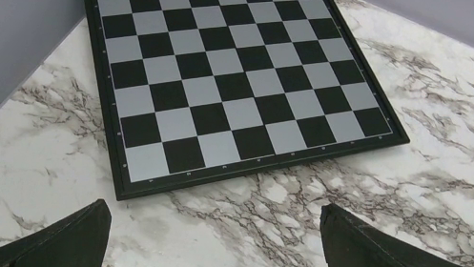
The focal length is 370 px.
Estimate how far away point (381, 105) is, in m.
0.429
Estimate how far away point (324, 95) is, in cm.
42.2
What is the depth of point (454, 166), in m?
0.432
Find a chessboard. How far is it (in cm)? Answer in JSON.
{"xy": [227, 67], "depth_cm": 41.9}
